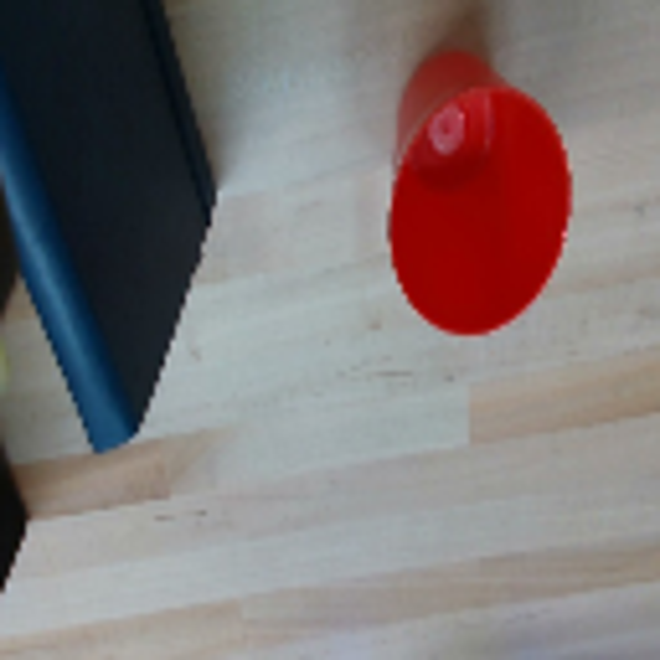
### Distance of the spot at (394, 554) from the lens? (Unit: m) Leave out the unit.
0.429

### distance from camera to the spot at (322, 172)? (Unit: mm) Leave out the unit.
335

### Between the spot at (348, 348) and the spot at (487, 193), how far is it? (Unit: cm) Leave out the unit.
10.6

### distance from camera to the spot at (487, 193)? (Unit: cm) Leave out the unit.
31.4

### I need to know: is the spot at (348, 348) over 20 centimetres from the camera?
Yes.

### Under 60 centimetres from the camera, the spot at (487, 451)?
Yes.

